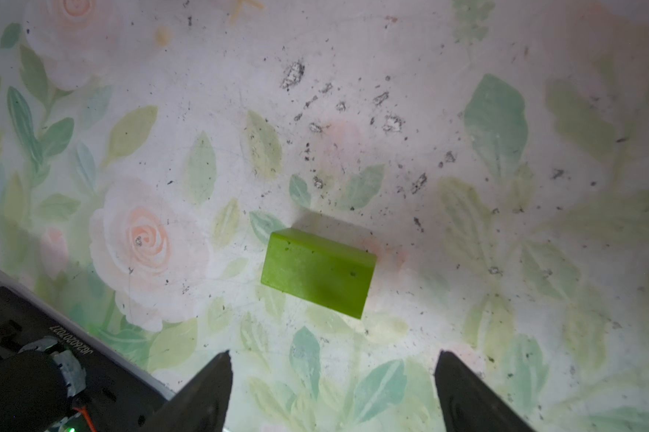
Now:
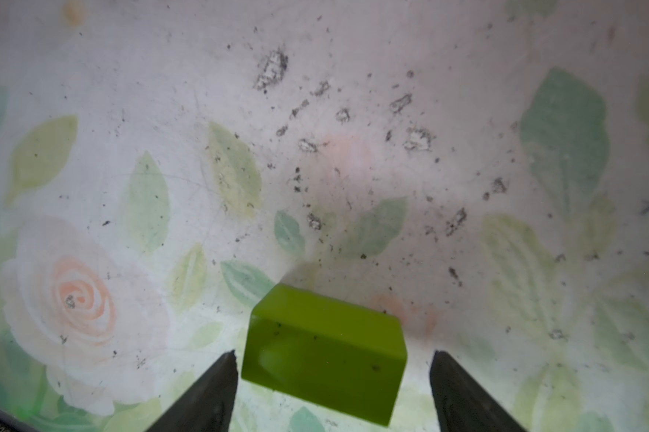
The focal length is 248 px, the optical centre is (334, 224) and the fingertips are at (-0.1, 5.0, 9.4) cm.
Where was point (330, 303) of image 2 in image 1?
[326, 241]
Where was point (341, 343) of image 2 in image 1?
[330, 256]
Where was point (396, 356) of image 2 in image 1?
[367, 265]
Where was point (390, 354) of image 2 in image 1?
[363, 264]
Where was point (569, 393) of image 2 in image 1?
[505, 318]
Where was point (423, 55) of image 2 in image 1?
[397, 65]
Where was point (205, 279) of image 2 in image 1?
[237, 225]
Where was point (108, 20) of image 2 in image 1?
[185, 41]
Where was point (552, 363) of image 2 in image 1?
[492, 294]
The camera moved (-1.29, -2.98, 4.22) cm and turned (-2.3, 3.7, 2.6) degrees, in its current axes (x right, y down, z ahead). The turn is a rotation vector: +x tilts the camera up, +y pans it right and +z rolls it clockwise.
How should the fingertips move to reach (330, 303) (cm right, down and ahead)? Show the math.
Same point in image 1: (326, 241)
Lens distortion: small
Corrected for the turn = (326, 241) rotated by (2.3, -3.7, -2.6) degrees = (311, 232)
Disparity in y = 232 − 303 = -71 px
Pixels from centre = 232 − 224 = 8 px
Depth = (focal length × move down − pixels from centre × move ahead) / disparity = (248 × (-2.98) − 8 × 4.22) / (-71) = (-739.04 − 33.76) / (-71) = -772.8 / (-71) = 10.9 cm
Right of the camera ≈ -0.2 cm
Down from the camera ≈ 3.2 cm
From the fingertips = (right, down, depth) − fingertips = (-0.2, 3.2, 10.9) − (-0.1, 5.0, 9.4) = (-0.1, -1.8, 1.5) cm
If I closed now, would that point be between the fingertips? no
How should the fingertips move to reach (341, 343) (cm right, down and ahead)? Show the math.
Same point in image 1: (330, 256)
Lens distortion: small
Corrected for the turn = (330, 256) rotated by (2.3, -3.7, -2.6) degrees = (315, 247)
Disparity in y = 247 − 343 = -96 px
Pixels from centre = 247 − 224 = 23 px
Depth = (focal length × move down − pixels from centre × move ahead) / disparity = (248 × (-2.98) − 23 × 4.22) / (-96) = (-739.04 − 97.06) / (-96) = -836.1 / (-96) = 8.7 cm
Right of the camera ≈ 0.3 cm
Down from the camera ≈ 3.9 cm
From the fingertips = (right, down, depth) − fingertips = (0.3, 3.9, 8.7) − (-0.1, 5.0, 9.4) = (0.4, -1.1, -0.7) cm
If I closed now, would that point be between the fingertips? maybe
